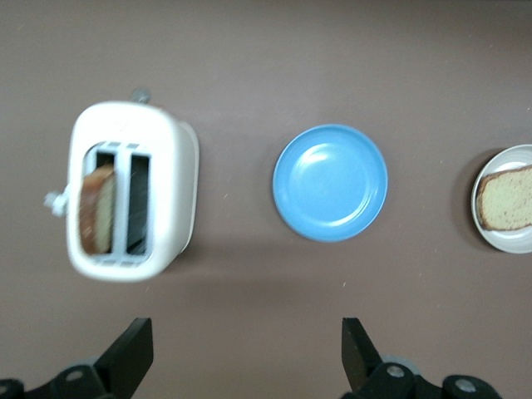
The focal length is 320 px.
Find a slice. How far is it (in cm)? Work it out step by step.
Pixel: (504, 191)
Endpoints: (504, 171), (504, 230)
Size in pixels = 230 - 171 = 59 px
Physical size: about 10.6 cm
Distance = focal length * physical size / size in pixels = 320 * 10.6 / 59 = 57.5 cm
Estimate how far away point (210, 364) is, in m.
0.585
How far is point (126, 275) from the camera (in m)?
0.400
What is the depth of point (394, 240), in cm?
59.0
